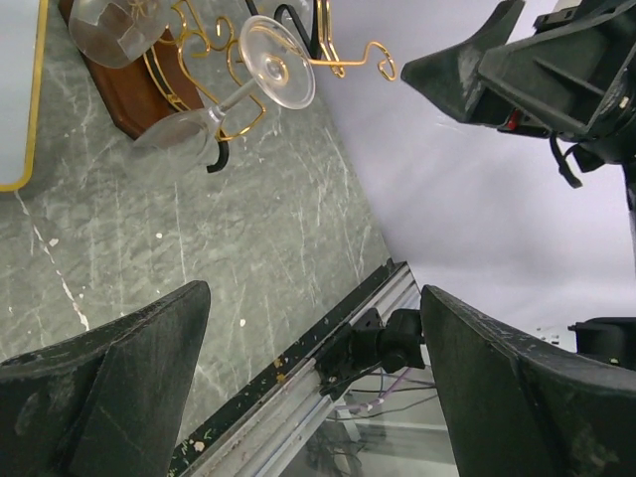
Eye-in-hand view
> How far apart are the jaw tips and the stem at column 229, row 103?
Right now, the stem at column 229, row 103 is 223 mm from the gripper tips.
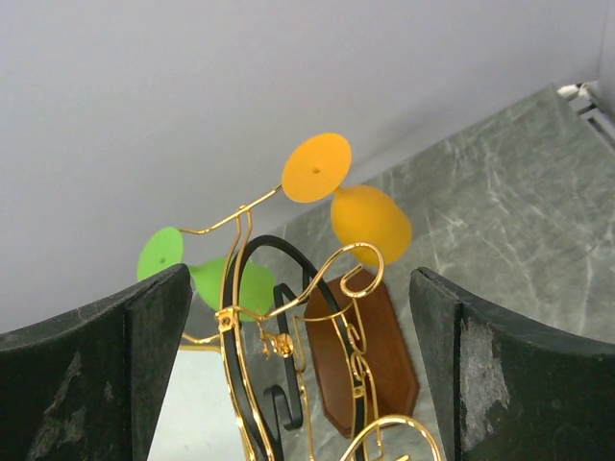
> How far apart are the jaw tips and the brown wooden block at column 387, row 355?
Right now, the brown wooden block at column 387, row 355 is 391 mm from the gripper tips.
